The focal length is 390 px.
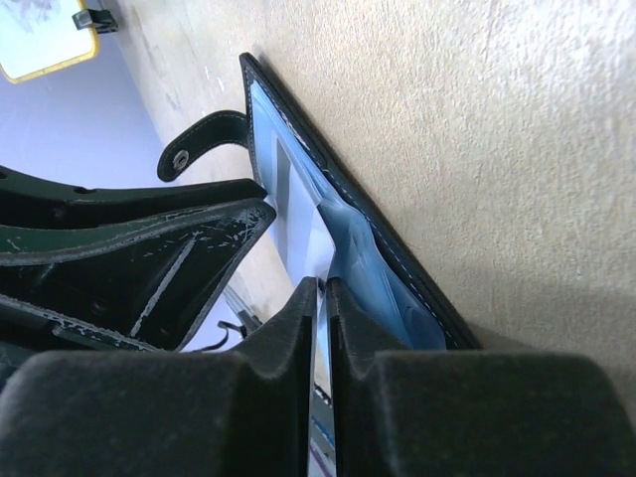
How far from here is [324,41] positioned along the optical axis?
0.102m

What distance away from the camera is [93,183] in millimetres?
620

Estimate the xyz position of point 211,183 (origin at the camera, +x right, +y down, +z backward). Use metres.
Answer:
(-0.054, -0.029, -0.187)

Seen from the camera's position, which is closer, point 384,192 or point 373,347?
point 373,347

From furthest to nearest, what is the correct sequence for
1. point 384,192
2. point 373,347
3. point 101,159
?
point 101,159
point 384,192
point 373,347

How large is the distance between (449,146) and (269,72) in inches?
3.42

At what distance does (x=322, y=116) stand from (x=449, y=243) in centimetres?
5.7

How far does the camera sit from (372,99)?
0.095 metres

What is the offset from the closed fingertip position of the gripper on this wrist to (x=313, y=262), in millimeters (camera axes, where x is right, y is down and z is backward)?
(-3, -8, -3)

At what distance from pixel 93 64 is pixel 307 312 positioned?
67.0cm

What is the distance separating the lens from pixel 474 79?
0.219ft

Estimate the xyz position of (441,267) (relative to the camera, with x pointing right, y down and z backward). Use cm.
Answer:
(3.0, 0.6, -9.9)

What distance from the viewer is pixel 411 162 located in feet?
0.300

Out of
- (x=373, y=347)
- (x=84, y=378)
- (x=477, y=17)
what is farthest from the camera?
(x=373, y=347)

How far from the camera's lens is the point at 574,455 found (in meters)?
0.029

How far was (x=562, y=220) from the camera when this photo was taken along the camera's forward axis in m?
0.063

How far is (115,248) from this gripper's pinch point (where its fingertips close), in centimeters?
8.1

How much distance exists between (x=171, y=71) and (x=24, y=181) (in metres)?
0.171

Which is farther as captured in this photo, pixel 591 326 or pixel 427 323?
pixel 427 323

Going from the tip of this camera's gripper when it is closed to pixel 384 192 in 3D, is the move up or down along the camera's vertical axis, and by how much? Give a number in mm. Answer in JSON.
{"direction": "up", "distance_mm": 30}

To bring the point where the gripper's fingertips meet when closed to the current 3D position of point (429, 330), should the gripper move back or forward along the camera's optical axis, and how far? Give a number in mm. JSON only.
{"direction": "back", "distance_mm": 41}

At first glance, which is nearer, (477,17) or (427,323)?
(477,17)

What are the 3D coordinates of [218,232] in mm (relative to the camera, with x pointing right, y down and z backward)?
(-45, -5, -167)

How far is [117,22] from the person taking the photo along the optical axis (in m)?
0.458

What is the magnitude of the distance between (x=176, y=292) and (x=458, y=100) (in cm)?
14.1

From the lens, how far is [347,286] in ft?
0.430
